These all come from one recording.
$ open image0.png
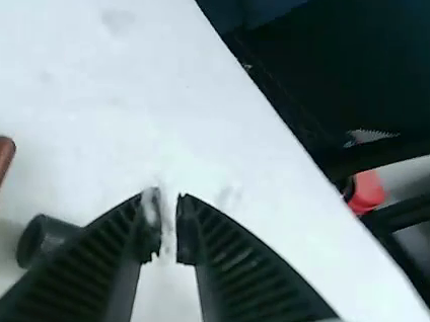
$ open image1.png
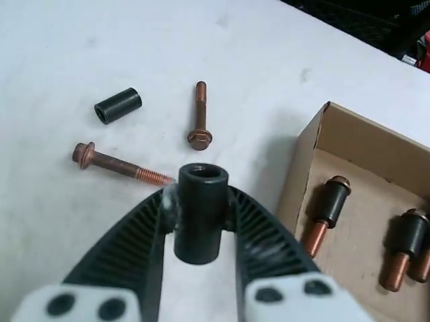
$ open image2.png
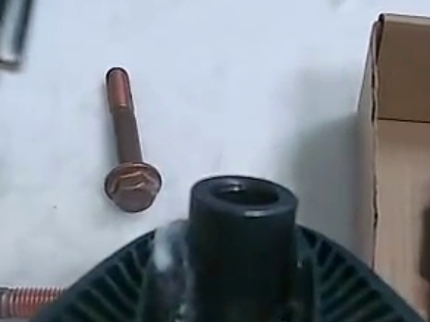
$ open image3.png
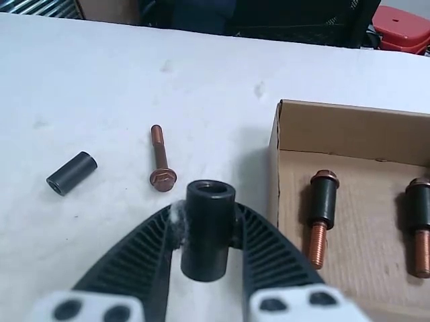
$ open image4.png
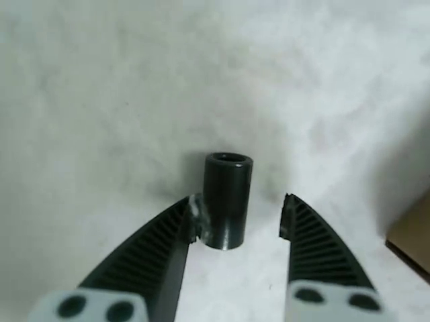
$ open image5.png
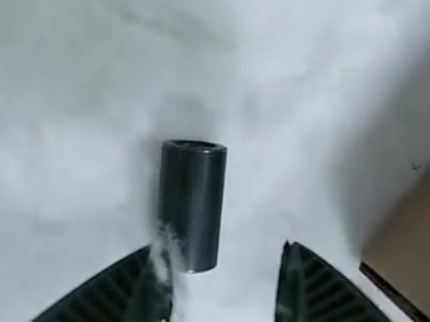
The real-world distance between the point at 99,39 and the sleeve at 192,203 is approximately 5 cm.
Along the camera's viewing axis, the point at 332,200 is 17 cm out.
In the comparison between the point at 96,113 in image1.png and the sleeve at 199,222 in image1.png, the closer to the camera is the sleeve at 199,222 in image1.png.
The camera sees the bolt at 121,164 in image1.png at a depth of 23 cm.
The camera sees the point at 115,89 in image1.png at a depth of 29 cm.
